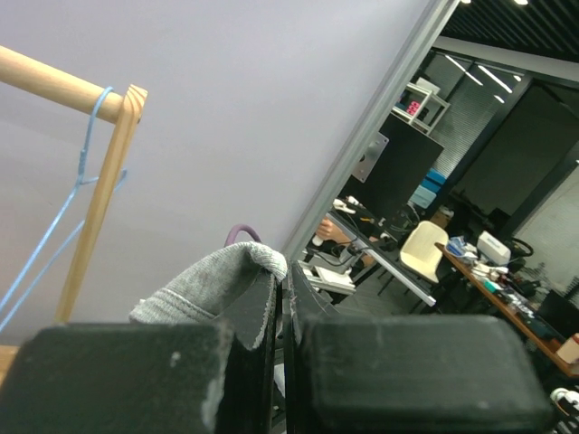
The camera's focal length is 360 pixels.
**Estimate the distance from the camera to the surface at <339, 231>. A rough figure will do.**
37 inches.

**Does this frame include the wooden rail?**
Yes.

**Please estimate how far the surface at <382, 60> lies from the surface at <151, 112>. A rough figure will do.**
15 inches.

